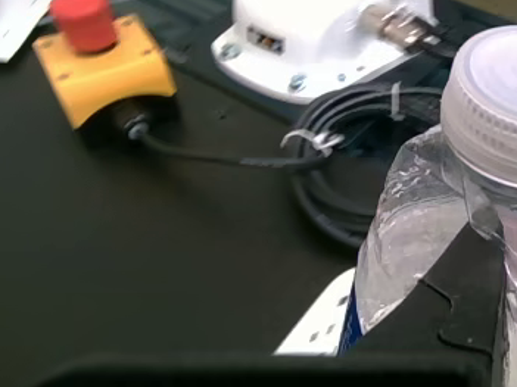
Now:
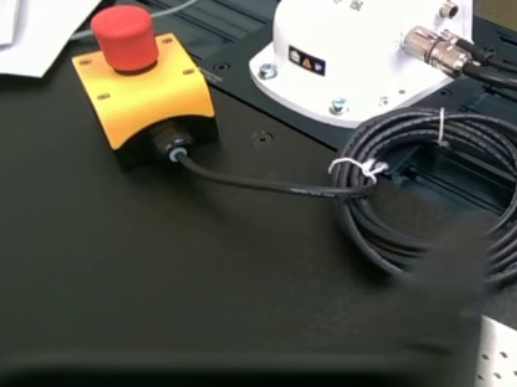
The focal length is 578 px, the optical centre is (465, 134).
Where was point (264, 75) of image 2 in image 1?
[226, 55]
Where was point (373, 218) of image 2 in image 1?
[324, 188]
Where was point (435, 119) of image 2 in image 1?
[386, 95]
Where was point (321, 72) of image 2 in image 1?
[279, 51]
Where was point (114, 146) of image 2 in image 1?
[75, 124]
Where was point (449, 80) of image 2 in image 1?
[407, 56]
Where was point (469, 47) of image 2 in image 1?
[425, 25]
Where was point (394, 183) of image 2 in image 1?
[349, 155]
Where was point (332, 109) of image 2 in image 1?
[290, 86]
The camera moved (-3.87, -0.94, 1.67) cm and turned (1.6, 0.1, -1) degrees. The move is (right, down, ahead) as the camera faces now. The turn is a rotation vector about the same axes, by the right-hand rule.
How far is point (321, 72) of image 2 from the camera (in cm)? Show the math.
Match in image 1: (279, 51)
Lens distortion: small
Corrected for the turn = (279, 51) rotated by (-1.6, -0.1, 1) degrees = (280, 64)
Disparity in x = 280 - 321 = -41 px
Pixels from centre = 280 - 465 = -185 px
Depth = (focal length * move right - pixels from centre * move ahead) / disparity = (578 * (-3.87) - (-185) * 1.67) / (-41) = (-2236.86 - (-308.95)) / (-41) = -1927.91 / (-41) = 47.0 cm
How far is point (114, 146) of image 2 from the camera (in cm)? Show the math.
Match in image 1: (75, 124)
Lens distortion: too large to triangulate
Estimated depth ~ 39.1 cm
